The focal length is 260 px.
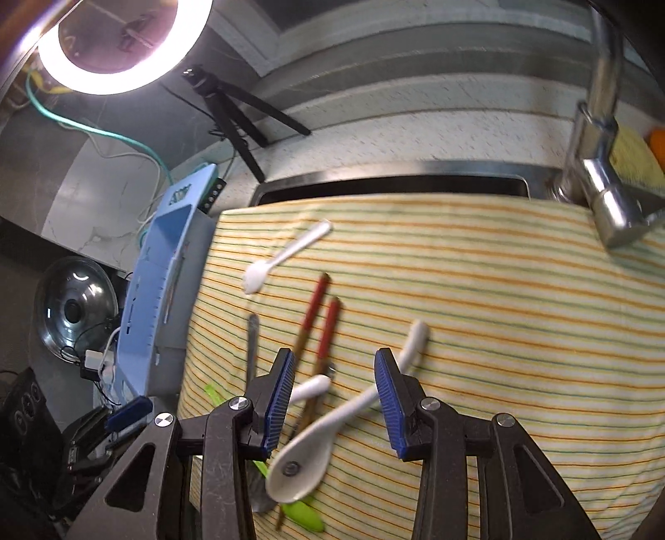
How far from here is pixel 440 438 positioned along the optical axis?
0.200ft

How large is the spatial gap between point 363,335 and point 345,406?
0.050m

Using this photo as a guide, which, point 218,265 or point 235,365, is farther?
point 218,265

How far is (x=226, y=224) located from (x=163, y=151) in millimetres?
399

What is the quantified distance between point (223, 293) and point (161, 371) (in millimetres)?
133

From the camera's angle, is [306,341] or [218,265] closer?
[306,341]

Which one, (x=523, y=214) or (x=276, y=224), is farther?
(x=276, y=224)

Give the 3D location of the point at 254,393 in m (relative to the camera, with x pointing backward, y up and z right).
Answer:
(-0.086, -0.039, -0.029)

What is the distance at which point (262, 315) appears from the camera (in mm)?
228

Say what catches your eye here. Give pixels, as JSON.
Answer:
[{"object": "faucet", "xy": [602, 166]}]

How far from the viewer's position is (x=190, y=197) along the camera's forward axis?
0.290 metres

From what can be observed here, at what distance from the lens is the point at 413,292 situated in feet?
0.547

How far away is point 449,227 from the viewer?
0.546ft

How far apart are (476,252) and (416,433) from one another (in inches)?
5.04

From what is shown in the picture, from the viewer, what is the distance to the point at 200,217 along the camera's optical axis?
0.939 ft

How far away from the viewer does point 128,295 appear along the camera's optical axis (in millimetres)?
332

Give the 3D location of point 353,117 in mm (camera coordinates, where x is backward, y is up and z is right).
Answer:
(-295, 235, 26)

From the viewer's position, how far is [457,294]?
15.2 centimetres
